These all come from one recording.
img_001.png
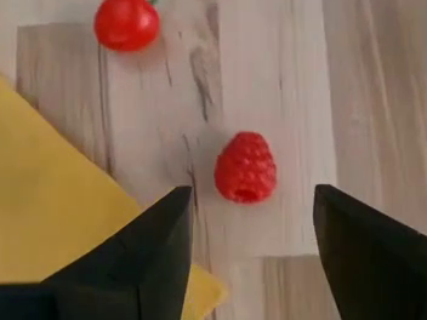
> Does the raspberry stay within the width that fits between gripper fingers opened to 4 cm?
Yes
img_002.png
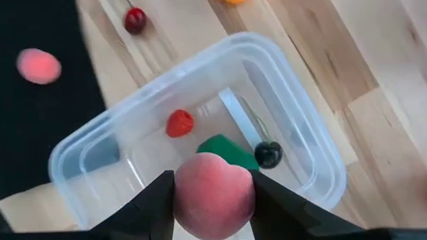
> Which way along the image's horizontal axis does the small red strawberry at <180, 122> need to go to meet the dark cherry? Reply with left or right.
Right
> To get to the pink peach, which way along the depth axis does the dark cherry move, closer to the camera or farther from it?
Closer
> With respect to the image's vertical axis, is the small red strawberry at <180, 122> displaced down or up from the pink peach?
Up
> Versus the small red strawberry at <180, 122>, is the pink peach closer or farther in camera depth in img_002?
Closer
